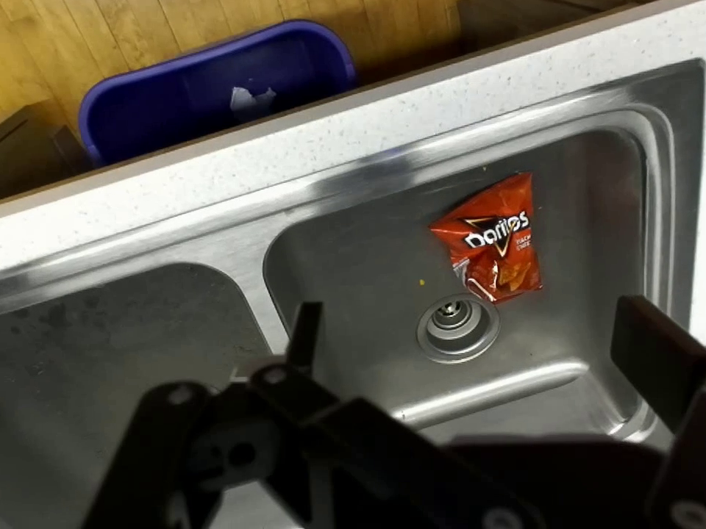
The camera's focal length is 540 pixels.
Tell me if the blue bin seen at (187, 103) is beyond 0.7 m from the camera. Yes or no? yes
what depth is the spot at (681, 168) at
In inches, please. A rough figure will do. 19 in
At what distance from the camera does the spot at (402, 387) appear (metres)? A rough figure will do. 0.76 m
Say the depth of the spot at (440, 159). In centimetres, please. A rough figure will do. 44 cm
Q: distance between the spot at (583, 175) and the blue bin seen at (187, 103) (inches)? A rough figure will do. 28 in
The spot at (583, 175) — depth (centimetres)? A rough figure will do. 60 cm
